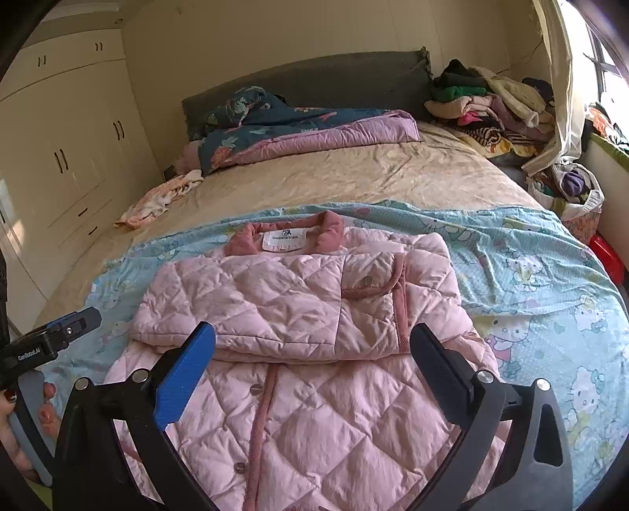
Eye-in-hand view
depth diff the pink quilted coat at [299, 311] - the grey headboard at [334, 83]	-1194 mm
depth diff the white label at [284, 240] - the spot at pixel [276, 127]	-679 mm
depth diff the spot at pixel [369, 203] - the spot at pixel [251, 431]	373 mm
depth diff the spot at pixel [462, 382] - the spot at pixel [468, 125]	-1018 mm
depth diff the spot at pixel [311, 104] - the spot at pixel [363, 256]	1252 mm
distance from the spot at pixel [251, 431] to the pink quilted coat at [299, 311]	147 mm
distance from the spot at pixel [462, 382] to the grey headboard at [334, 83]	1962 mm
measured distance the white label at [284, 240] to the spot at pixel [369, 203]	236 mm
